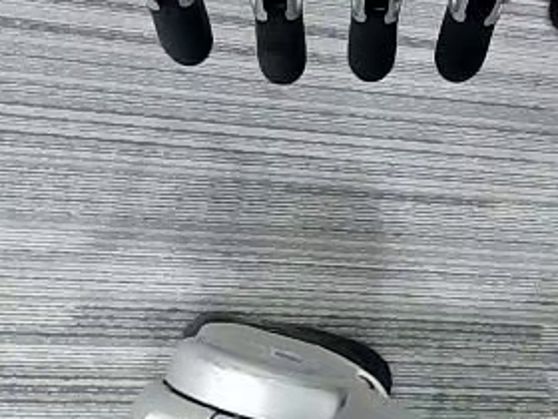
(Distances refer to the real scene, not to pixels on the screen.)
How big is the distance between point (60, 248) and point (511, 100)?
453 millimetres

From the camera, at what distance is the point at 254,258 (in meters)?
0.562

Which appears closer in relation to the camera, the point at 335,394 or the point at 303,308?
the point at 335,394

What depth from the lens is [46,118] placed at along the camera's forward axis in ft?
1.859

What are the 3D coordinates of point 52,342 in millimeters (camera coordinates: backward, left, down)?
(-534, 186, 109)

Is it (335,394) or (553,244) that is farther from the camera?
(553,244)

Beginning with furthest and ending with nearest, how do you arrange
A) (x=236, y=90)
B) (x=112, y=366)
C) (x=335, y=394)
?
(x=236, y=90)
(x=112, y=366)
(x=335, y=394)

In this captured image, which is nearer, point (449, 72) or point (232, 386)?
point (449, 72)

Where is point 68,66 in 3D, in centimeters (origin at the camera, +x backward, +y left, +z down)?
(-57.8, 19.0, -13.1)

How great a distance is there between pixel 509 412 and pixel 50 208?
443 mm

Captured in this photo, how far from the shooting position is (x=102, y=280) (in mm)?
545

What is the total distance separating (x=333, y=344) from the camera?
1.754 ft

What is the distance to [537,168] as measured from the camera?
608 millimetres

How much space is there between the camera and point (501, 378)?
56.4 centimetres

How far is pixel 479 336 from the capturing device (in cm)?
57.0

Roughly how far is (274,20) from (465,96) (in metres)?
0.490

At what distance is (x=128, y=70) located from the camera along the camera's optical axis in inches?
22.97

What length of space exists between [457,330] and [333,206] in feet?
0.526

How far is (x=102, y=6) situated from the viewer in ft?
1.945

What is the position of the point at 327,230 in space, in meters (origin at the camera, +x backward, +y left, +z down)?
(-0.575, -0.046, 0.019)

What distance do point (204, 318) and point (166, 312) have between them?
3.3 cm

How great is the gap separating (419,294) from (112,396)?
0.280 metres

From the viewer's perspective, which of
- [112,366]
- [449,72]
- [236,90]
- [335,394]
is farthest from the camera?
[236,90]
